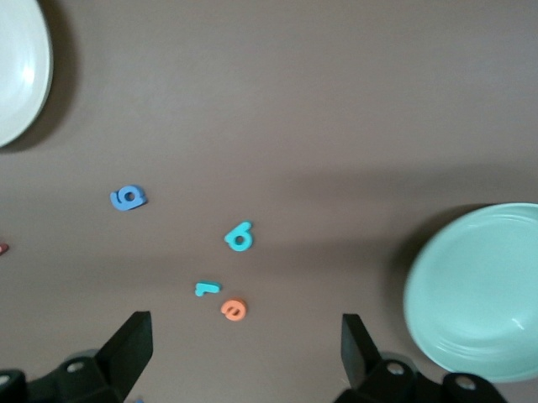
> How far does the blue plate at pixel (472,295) sit from the gripper fingertips? Tell me briefly.
29.7 centimetres.
